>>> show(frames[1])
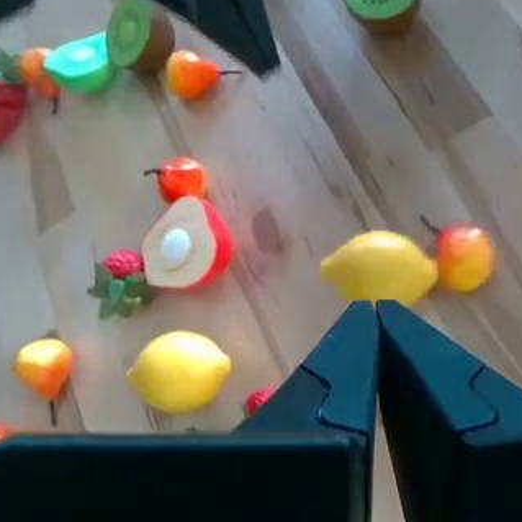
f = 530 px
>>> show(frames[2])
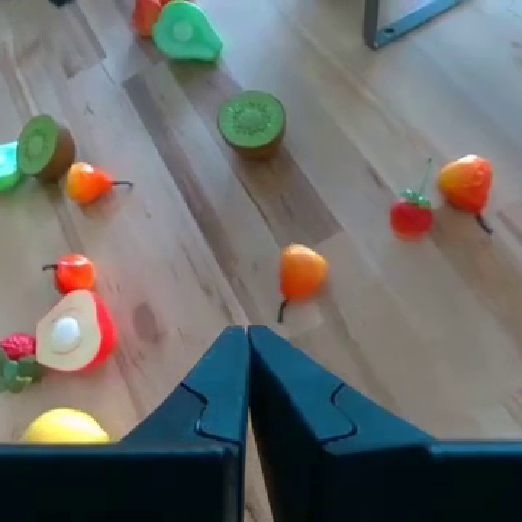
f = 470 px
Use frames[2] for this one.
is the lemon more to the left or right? left
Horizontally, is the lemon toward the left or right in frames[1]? left
